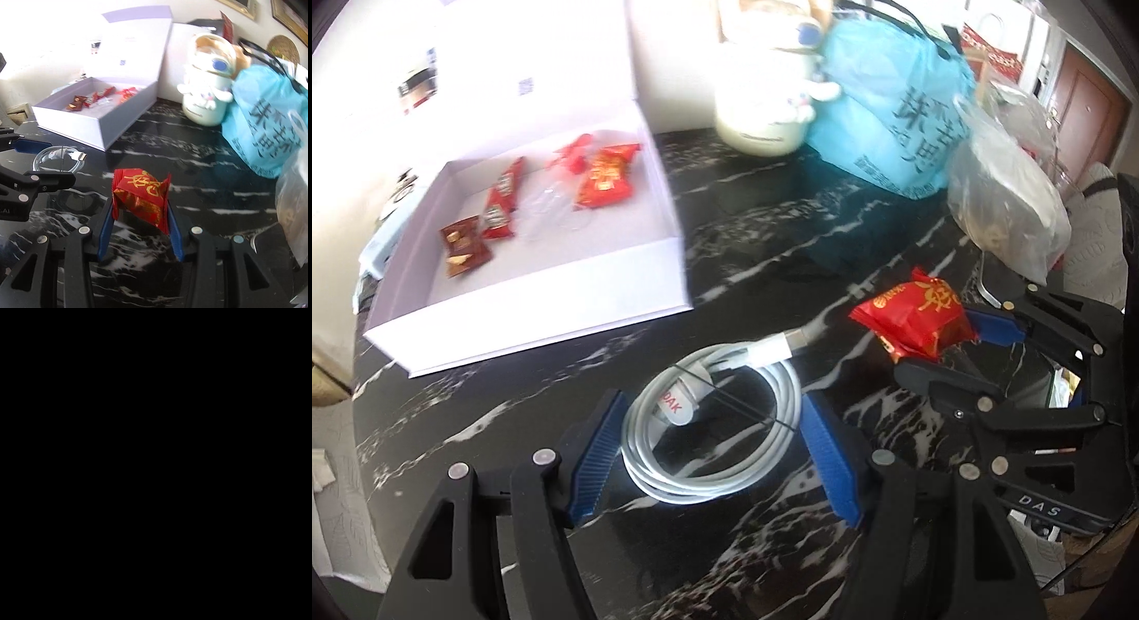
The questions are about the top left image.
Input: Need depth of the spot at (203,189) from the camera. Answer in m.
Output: 0.187 m
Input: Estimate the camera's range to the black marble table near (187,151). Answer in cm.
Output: 23.9 cm
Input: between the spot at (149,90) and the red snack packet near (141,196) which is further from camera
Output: The spot at (149,90)
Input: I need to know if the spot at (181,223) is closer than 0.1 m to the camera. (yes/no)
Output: Yes
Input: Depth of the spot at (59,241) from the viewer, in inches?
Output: 2.3 in
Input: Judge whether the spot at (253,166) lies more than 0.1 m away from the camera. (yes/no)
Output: Yes
